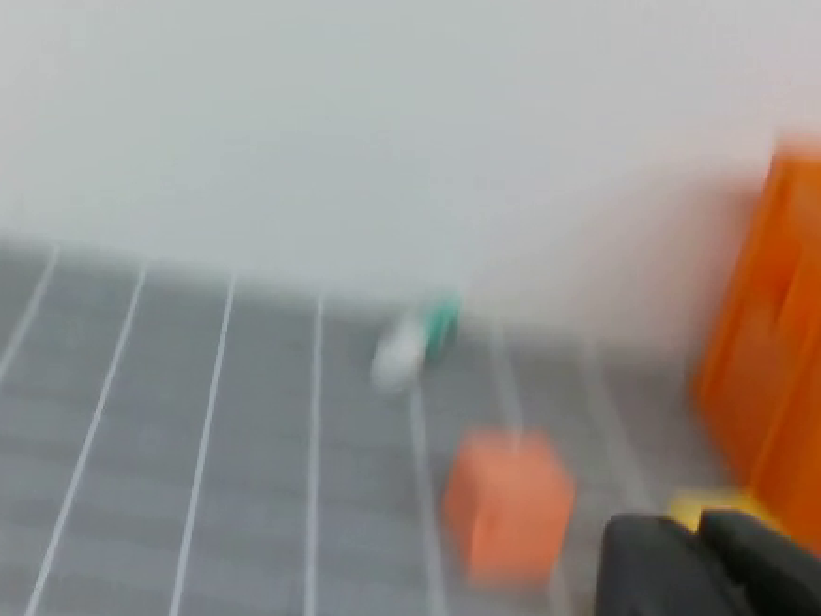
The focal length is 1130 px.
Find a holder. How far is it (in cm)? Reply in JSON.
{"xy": [784, 335], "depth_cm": 51.0}
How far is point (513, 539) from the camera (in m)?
0.44
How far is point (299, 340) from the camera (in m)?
0.59
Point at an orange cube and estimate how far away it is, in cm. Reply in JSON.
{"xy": [508, 502], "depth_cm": 43.2}
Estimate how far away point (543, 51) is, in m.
0.56
